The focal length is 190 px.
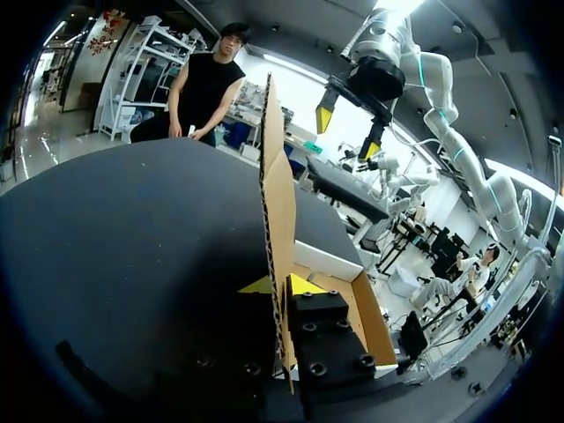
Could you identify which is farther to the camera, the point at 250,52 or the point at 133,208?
the point at 250,52

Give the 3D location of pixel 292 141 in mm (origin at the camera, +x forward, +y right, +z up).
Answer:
(4272, 203, 1575)

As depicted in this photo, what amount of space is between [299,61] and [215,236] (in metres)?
4.864

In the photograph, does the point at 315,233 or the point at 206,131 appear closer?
the point at 315,233

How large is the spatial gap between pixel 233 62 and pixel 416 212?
4.982 m

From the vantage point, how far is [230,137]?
426.2 cm

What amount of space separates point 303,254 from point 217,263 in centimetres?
13.2

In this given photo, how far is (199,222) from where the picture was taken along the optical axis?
0.882 ft

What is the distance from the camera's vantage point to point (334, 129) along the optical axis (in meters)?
4.374

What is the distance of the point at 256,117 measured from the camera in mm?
4188

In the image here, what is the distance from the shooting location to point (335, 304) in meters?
0.074

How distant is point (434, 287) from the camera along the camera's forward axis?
1602 mm

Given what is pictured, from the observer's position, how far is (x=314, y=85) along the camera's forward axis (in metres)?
4.047

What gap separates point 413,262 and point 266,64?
6162mm

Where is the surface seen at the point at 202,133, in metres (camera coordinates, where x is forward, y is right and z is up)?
(1.037, -0.516, 0.467)

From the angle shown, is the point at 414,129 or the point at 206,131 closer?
the point at 206,131

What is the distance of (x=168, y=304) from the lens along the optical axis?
0.137m

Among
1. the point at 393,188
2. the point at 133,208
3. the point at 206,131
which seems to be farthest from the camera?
the point at 393,188

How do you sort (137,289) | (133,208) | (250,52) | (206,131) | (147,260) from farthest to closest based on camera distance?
(250,52)
(206,131)
(133,208)
(147,260)
(137,289)

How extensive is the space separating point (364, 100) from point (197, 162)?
0.436 metres

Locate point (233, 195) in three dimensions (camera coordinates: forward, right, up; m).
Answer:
(0.401, -0.112, 0.026)

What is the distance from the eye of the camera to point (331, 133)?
441.8 centimetres

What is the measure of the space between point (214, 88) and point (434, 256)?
252.48 inches
